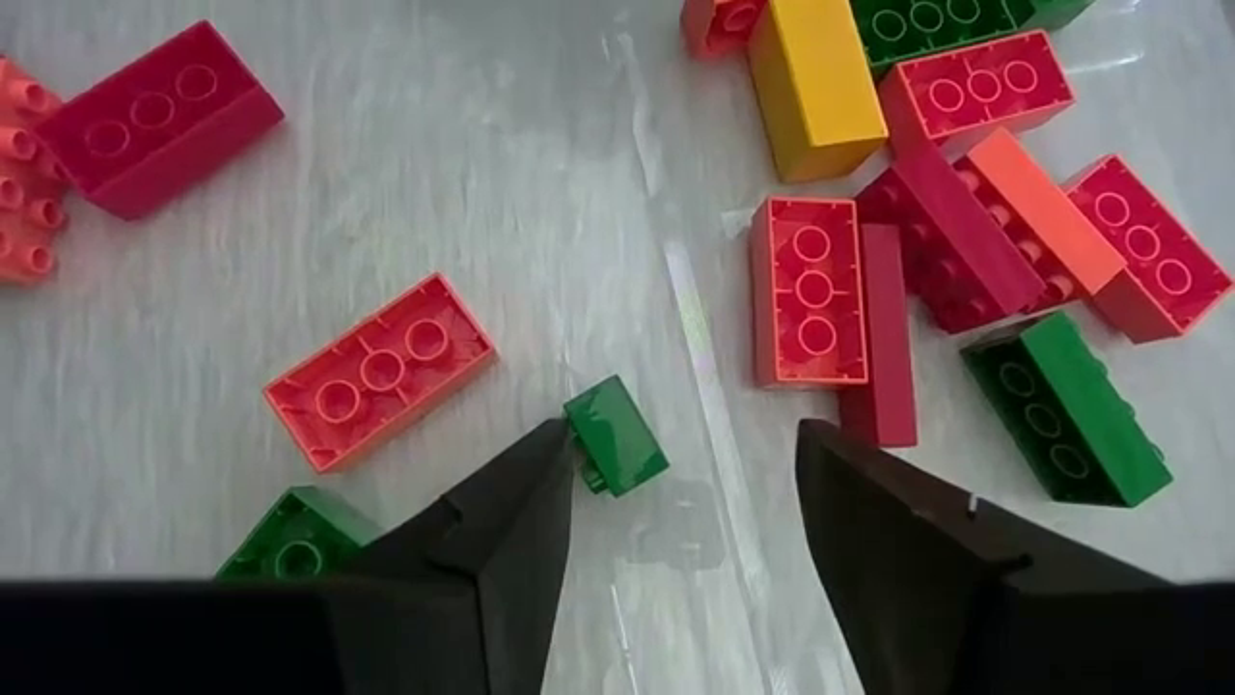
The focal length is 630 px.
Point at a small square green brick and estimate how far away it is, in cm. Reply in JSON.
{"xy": [614, 435], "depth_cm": 18.4}
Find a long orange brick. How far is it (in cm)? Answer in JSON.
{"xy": [381, 367], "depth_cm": 19.6}
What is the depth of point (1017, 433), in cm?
22.6
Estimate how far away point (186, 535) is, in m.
0.20
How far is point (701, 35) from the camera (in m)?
0.23
